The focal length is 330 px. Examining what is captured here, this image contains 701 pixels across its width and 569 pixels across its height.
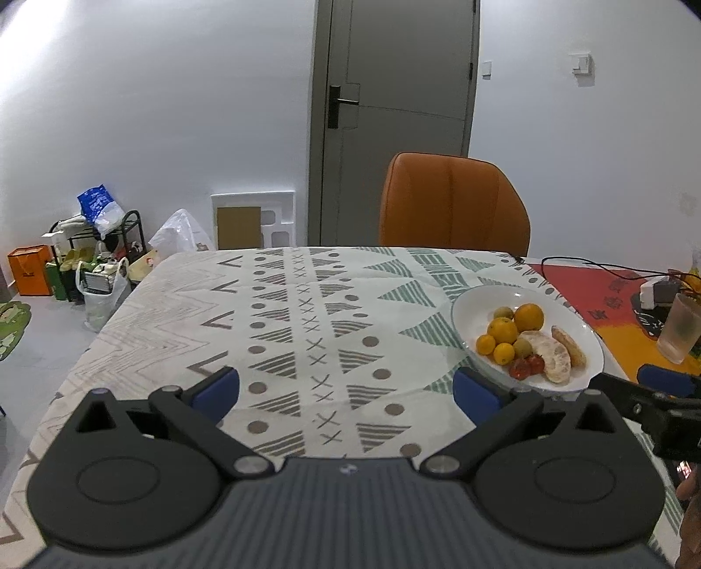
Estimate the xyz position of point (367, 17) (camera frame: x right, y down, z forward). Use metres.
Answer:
(0.100, -1.428, 1.238)

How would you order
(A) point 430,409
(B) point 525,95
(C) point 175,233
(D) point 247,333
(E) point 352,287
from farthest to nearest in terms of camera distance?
(C) point 175,233 > (B) point 525,95 > (E) point 352,287 > (D) point 247,333 > (A) point 430,409

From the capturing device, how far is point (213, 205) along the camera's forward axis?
1.614 metres

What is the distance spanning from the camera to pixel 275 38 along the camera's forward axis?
125.0 centimetres

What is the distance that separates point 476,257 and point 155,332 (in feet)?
1.844

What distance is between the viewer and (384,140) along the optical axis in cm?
160.6

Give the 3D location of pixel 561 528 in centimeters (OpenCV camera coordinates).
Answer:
(3.6, 4.0, 3.5)

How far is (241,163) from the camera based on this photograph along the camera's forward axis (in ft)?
5.144

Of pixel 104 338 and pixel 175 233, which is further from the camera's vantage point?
pixel 175 233

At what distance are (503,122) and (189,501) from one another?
67.64 inches

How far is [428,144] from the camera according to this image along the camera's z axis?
5.379ft

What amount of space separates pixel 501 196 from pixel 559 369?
68.7cm

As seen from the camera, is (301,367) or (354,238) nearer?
(301,367)

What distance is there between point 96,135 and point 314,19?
1375 mm

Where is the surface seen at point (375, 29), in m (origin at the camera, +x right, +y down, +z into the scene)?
(0.140, -1.367, 1.278)

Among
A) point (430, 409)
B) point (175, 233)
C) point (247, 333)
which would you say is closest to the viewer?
point (430, 409)

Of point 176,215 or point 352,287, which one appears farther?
point 176,215

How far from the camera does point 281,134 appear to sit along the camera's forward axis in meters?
1.527

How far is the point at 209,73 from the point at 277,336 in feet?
5.348

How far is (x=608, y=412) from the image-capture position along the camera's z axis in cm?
6.6

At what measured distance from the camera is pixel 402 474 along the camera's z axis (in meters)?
0.056

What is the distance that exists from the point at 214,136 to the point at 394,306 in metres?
1.539

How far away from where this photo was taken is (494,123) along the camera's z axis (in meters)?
1.375
